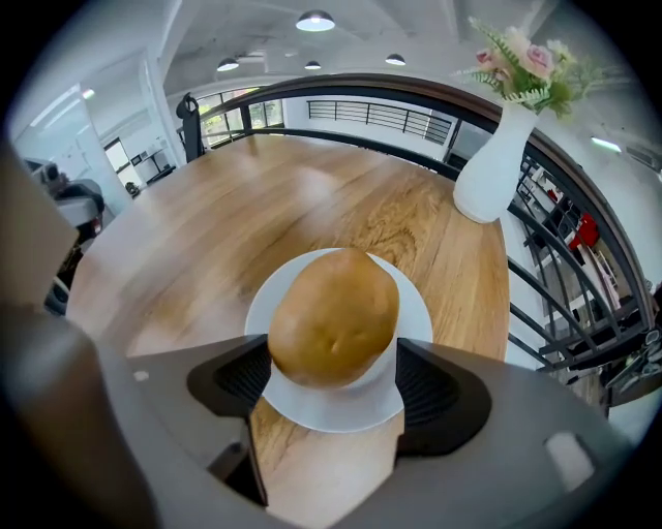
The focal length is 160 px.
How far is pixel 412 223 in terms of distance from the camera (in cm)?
20.4

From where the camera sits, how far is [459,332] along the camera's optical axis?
0.119 m

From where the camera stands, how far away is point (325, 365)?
0.065m

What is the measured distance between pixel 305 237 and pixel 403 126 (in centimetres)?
581.3

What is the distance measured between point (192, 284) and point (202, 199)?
0.206m

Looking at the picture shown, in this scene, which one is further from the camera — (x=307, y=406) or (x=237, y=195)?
(x=237, y=195)

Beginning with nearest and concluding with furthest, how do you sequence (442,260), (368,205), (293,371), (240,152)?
(293,371) → (442,260) → (368,205) → (240,152)

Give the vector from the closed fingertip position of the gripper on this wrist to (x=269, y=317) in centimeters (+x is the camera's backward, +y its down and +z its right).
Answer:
(-1.4, -0.7, -4.5)

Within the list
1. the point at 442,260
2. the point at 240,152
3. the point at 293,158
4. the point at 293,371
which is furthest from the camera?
the point at 240,152

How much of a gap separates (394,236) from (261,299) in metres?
0.167

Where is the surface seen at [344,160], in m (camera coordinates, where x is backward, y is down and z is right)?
(-0.333, -0.241, 0.030)

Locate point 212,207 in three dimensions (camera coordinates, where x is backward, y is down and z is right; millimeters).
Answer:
(-227, -97, -210)

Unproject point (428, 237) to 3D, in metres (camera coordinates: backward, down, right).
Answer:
(-0.189, -0.034, 0.129)

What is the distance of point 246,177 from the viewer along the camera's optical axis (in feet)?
0.947

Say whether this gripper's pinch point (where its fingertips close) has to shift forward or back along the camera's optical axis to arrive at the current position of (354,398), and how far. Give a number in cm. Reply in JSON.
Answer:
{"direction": "back", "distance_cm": 2.0}

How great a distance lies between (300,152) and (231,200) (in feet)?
0.825

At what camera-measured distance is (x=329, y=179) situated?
0.272 m

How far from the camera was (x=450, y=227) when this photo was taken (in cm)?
20.3

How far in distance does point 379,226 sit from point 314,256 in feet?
0.322

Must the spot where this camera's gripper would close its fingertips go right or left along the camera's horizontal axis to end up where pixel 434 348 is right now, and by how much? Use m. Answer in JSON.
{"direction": "right", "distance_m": 0.055}

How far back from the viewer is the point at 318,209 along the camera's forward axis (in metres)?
0.217

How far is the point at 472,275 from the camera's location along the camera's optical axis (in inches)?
6.12

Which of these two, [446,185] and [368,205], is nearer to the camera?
[368,205]

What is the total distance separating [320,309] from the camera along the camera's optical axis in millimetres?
70

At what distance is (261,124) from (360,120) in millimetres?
3518

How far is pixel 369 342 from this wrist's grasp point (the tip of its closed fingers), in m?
0.040

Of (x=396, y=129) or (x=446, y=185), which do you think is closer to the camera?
(x=446, y=185)
